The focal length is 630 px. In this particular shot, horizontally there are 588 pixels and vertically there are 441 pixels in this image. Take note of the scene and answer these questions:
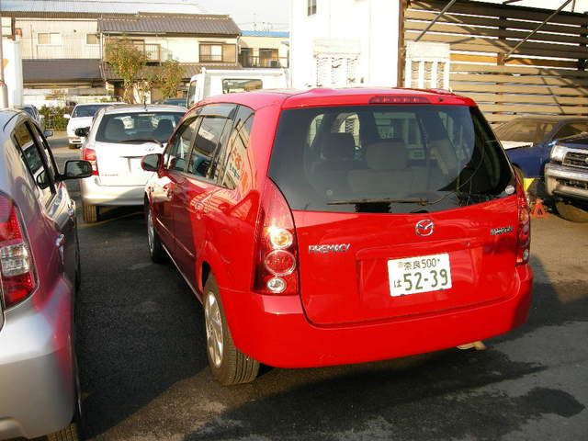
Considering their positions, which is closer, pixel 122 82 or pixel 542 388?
pixel 542 388

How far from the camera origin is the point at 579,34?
16297mm

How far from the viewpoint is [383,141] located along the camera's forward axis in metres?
3.38

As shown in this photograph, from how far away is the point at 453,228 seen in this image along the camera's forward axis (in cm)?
320

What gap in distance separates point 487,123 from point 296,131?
124 cm

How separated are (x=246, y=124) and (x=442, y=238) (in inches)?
48.2

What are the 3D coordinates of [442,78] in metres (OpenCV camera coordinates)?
(3.33, -3.19, 14.12)

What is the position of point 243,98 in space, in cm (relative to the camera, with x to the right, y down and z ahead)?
(-30, -73, 375)

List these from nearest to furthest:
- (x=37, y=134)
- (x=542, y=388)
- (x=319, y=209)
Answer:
(x=319, y=209)
(x=542, y=388)
(x=37, y=134)

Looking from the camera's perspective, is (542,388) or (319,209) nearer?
(319,209)

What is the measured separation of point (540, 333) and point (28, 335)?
135 inches

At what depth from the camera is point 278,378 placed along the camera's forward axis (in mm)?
3703

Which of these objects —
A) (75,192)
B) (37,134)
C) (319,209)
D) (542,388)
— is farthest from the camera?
(75,192)

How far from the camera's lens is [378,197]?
3.12 metres

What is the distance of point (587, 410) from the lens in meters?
3.31

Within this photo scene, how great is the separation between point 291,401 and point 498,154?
1802 millimetres

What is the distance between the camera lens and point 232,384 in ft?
11.7

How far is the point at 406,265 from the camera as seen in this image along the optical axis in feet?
10.2

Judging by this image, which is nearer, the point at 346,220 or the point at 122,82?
the point at 346,220

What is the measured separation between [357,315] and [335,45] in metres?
11.7

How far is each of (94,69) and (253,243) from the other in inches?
1841

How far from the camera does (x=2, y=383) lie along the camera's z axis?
2.31 meters

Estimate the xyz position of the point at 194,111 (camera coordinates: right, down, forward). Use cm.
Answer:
(-79, -86, 497)
